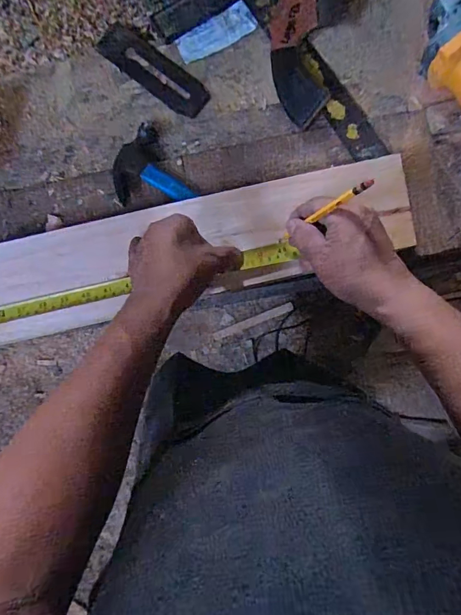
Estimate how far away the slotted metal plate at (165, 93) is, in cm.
54.8
